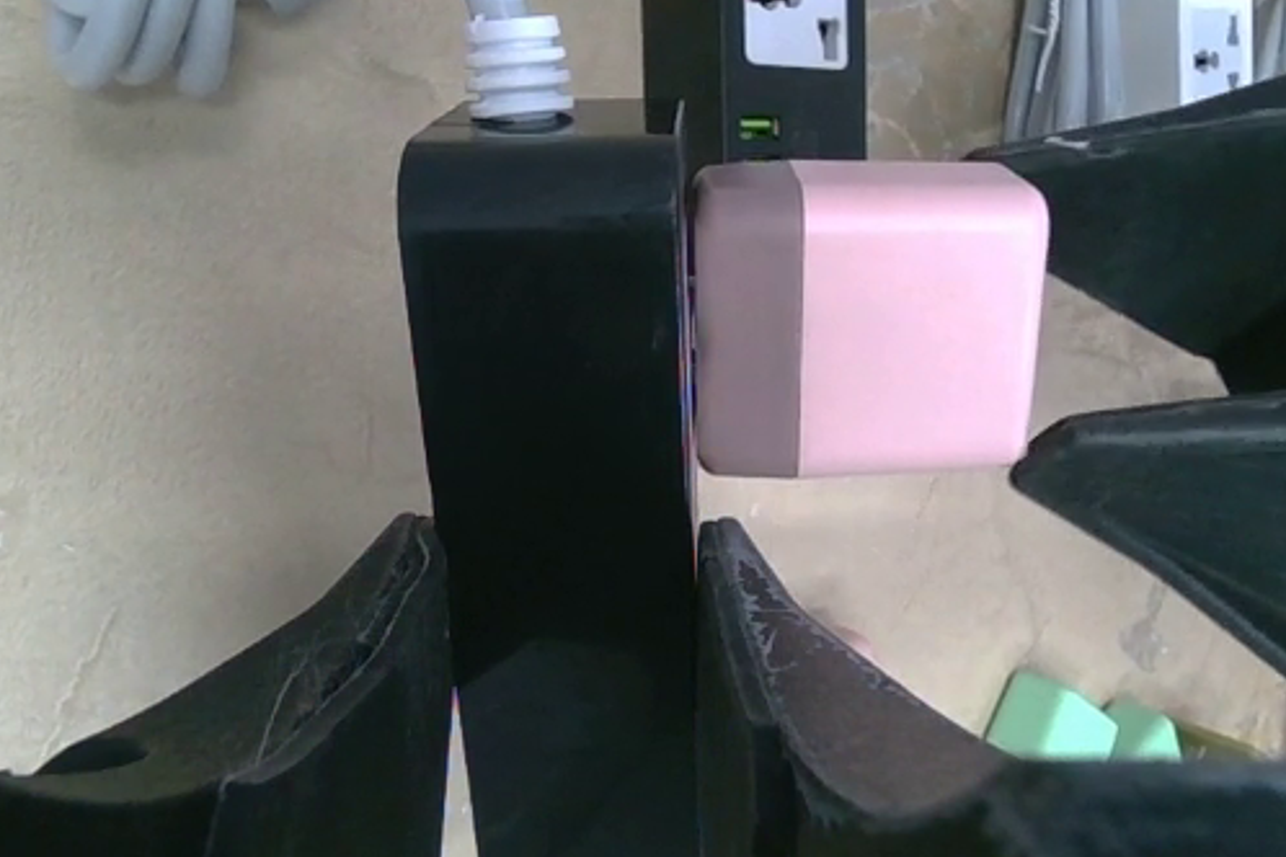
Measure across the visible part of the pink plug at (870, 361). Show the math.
True size ~ 4.1 cm
Edges: (870, 163), (870, 473)
Size in pixels = 473 - 163 = 310 px
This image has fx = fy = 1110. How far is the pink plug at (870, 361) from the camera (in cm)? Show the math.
Depth = focal length * true size / size in pixels = 1110 * 4.1 / 310 = 14.7 cm
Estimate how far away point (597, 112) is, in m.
0.137
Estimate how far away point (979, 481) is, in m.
0.375
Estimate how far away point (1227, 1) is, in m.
0.384
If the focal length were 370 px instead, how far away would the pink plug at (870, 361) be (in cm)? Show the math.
Depth = focal length * true size / size in pixels = 370 * 4.1 / 310 = 4.9 cm
